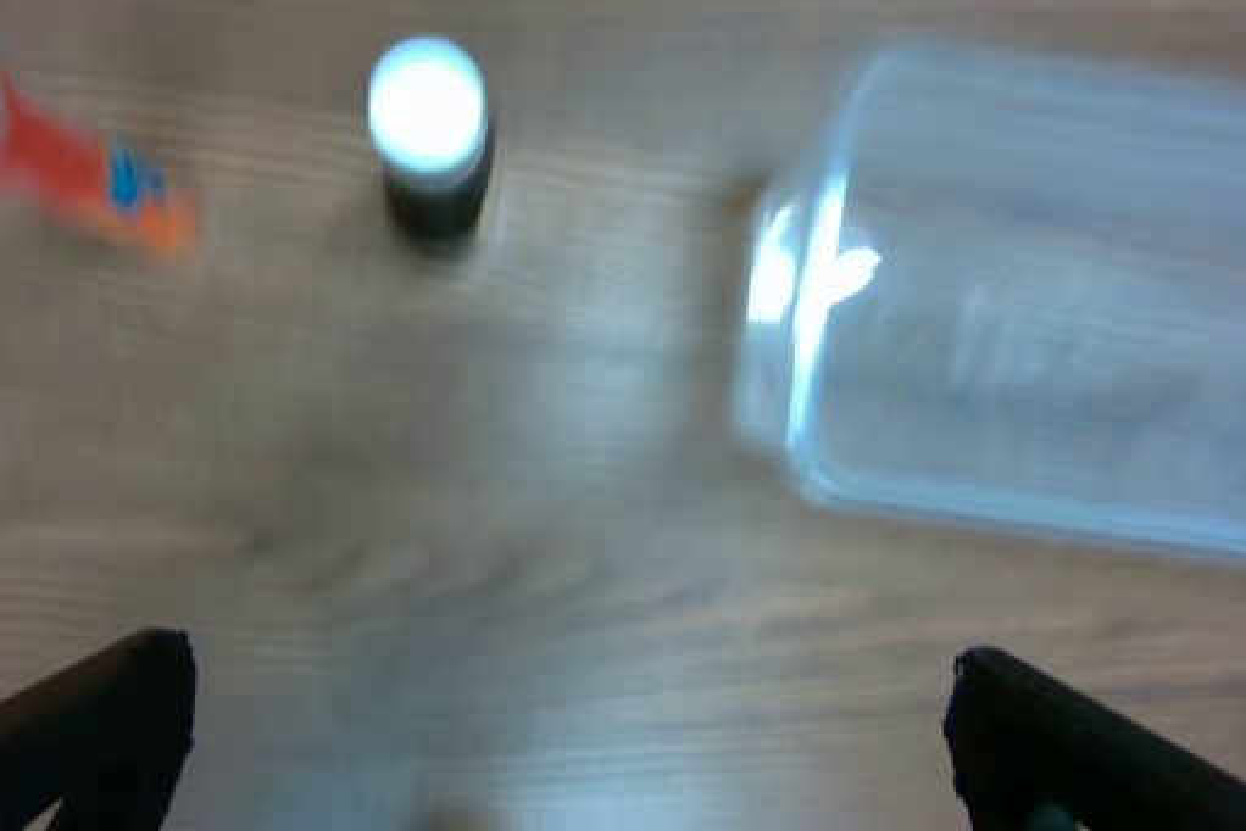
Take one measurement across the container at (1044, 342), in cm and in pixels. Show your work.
True size ≈ 19.5 cm
Opposite edges: (1033, 531), (1088, 64)
Apparent size = √((1088 - 1033)² + (531 - 64)²) = 470 px
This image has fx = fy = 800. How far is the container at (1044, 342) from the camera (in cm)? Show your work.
Distance from the camera = focal length · true size / apparent size = 800 · 19.5 / 470 = 33.2 cm
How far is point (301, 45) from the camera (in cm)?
30.0
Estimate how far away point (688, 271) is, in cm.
31.3
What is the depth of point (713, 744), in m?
0.318
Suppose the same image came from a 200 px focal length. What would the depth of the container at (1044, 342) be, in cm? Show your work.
Distance from the camera = focal length · true size / apparent size = 200 · 19.5 / 470 = 8.3 cm
